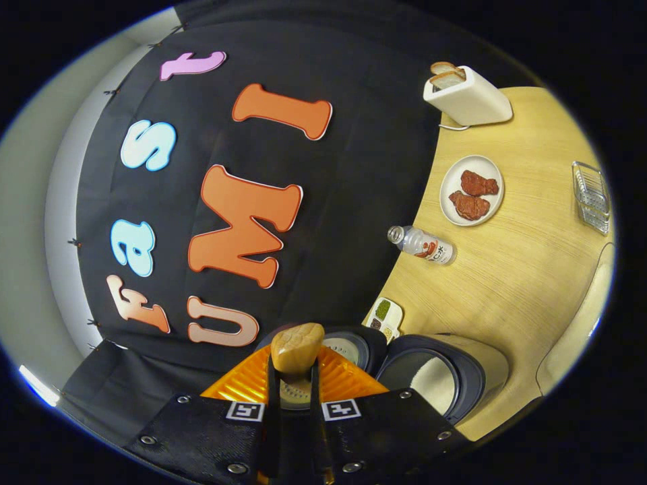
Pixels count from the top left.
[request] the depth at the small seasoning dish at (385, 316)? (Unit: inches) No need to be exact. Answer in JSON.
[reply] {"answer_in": 28}
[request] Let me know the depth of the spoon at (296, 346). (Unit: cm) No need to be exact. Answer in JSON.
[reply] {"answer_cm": 9}
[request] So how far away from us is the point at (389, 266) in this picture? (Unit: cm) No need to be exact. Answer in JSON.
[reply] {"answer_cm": 78}
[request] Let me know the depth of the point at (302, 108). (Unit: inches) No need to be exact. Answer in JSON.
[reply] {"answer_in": 21}
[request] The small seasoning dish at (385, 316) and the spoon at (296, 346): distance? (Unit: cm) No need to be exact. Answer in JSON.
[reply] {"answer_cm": 69}
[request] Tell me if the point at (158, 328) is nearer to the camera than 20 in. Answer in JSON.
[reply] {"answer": false}
